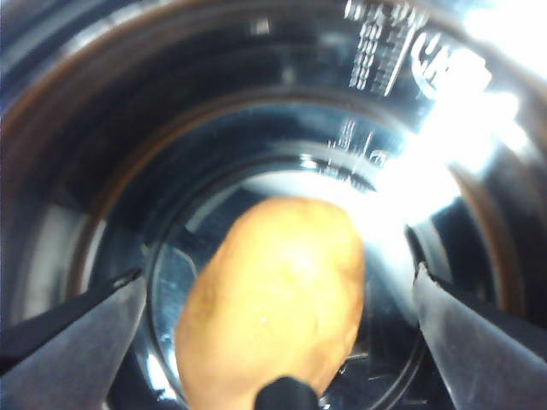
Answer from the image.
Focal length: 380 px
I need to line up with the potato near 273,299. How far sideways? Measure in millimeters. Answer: Around 2 mm to the left.
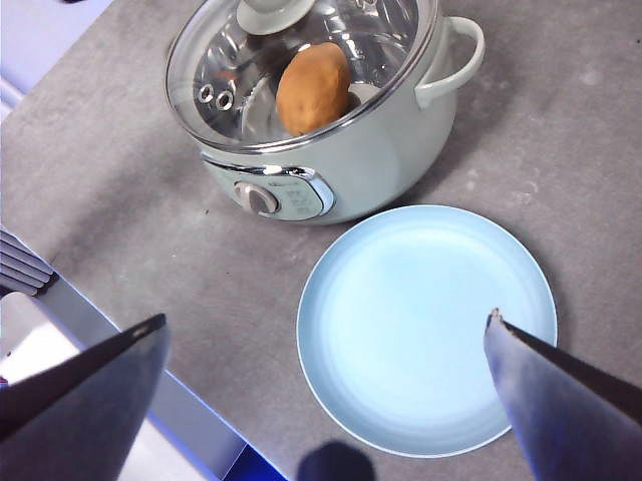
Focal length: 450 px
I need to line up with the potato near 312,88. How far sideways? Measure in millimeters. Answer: Around 14 mm to the left.
